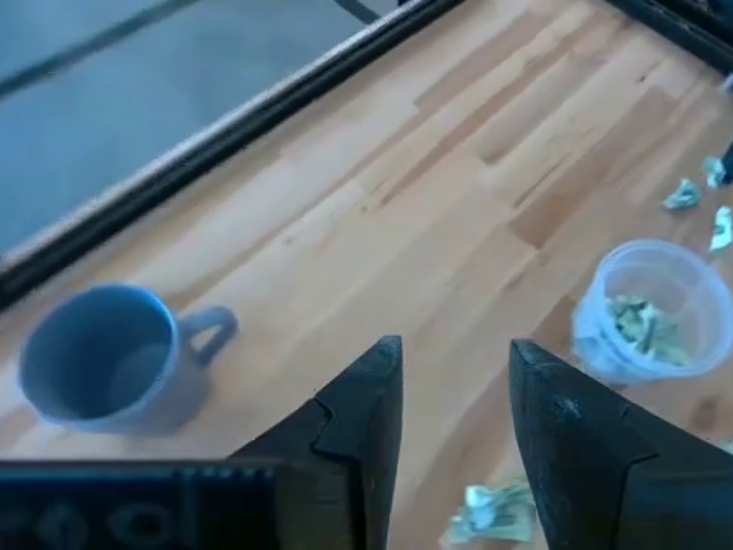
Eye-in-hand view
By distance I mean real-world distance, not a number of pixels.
How far apart, point to point, are the point at (245, 401) and the point at (313, 376)? Answer in a sentence. -> My estimate is 0.054 metres.
What's the distance to the point at (313, 376) from the camera position? Tell me briefly. -> Roughly 0.396 metres.
Estimate the extra distance from the camera to the point at (257, 159) compared with the point at (220, 448). Answer in a sentence. -> Depth difference is 0.117 metres.
Now find how far the point at (220, 448) is from the point at (257, 159). Answer in a sentence. -> That's roughly 0.265 metres.
